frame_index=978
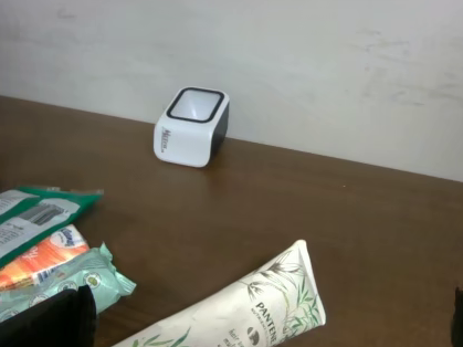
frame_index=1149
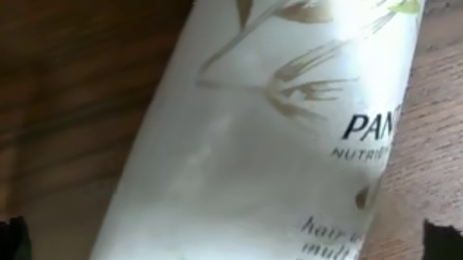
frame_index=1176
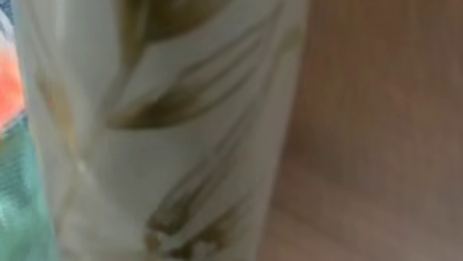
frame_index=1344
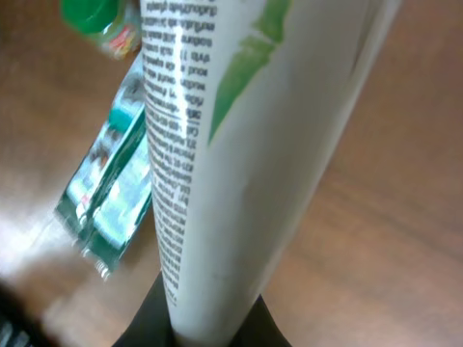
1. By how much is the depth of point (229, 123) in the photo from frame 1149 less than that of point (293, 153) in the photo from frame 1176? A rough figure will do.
10 centimeters
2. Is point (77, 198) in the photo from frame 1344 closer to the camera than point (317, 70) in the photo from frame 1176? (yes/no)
no
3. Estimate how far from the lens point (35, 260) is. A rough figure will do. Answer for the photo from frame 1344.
42 centimeters
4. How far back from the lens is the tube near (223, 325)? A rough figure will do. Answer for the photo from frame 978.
25 centimeters
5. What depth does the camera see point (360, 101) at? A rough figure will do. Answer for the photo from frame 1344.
33 centimeters
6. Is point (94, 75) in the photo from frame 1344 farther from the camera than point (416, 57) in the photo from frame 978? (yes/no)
no
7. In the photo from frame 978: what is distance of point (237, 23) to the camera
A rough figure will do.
58 centimeters
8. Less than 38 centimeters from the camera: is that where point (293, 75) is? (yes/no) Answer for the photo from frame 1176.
yes
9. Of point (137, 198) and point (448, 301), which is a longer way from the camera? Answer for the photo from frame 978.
point (137, 198)
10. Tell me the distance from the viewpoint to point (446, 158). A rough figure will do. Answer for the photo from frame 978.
56 centimeters
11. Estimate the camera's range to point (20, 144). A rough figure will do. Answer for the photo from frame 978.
59 centimeters
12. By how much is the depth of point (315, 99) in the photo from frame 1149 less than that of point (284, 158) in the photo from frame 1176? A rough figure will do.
10 centimeters
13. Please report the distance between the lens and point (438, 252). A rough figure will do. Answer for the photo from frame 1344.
29 centimeters
